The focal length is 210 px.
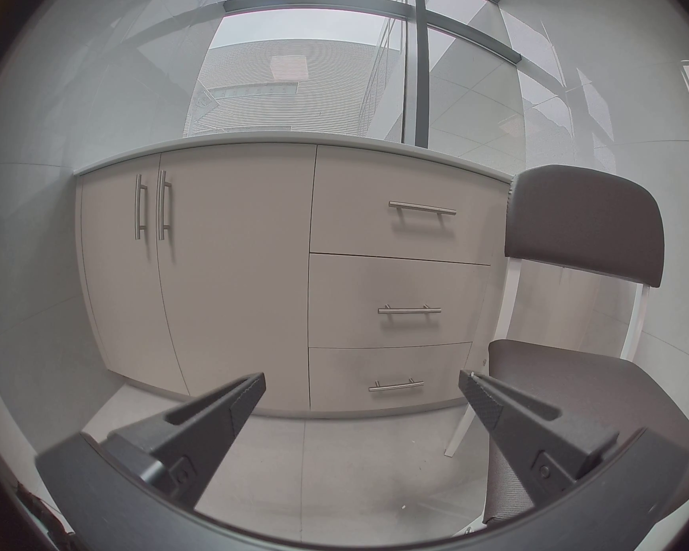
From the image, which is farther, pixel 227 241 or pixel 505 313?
pixel 227 241

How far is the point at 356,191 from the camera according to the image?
15.49 inches

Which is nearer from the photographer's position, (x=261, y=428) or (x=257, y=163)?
(x=257, y=163)

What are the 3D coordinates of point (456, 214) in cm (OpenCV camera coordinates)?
(25.6, -14.1, 41.9)

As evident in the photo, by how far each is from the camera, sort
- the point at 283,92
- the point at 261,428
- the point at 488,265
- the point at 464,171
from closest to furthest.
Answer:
the point at 464,171 < the point at 488,265 < the point at 261,428 < the point at 283,92

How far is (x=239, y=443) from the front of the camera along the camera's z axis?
464 millimetres

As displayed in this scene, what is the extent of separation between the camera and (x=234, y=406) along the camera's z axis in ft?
0.210

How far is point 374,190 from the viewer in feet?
1.296

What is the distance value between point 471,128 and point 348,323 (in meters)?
1.097

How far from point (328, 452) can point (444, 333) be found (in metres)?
0.482

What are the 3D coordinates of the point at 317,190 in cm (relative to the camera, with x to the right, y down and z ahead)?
(-5.4, -16.9, 38.8)

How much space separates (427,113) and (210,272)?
103.4 centimetres

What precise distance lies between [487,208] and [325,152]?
40.4 cm

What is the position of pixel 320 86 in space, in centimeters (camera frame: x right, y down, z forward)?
(-13.1, -89.8, 75.4)

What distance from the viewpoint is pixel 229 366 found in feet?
1.530

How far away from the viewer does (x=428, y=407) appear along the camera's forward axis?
0.621 meters

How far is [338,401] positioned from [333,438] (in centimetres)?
15.5

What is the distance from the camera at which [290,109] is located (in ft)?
2.557

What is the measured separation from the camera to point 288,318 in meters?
0.446

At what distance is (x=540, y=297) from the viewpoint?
1.634ft

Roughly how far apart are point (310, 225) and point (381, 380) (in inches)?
16.98

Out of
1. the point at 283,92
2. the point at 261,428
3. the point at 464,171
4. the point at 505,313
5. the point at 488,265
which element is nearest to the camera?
the point at 505,313

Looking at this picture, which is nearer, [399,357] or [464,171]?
[464,171]
